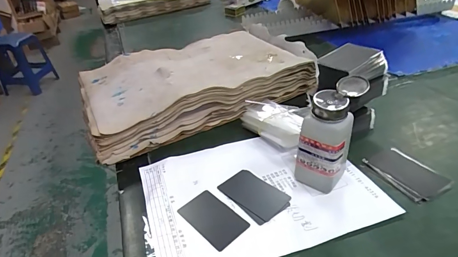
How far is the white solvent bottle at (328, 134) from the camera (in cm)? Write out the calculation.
Edges: (351, 75), (316, 190)
Physical size ≈ 15.4 cm
Size in the image = √((351 − 316)² + (190 − 75)²) = 120 px
Focal length ≈ 310 px
Depth = focal length × physical size / size in the image = 310 × 15.4 / 120 = 39.8 cm
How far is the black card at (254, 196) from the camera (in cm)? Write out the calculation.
Edges: (227, 179), (280, 212)
Physical size ≈ 8.4 cm
Size in the image = √((280 − 227)² + (212 − 179)²) = 62 px
Depth = focal length × physical size / size in the image = 310 × 8.4 / 62 = 42.0 cm
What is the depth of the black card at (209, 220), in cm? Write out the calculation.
Edges: (193, 198), (235, 239)
Physical size ≈ 7.6 cm
Size in the image = √((235 − 193)² + (239 − 198)²) = 59 px
Depth = focal length × physical size / size in the image = 310 × 7.6 / 59 = 39.9 cm
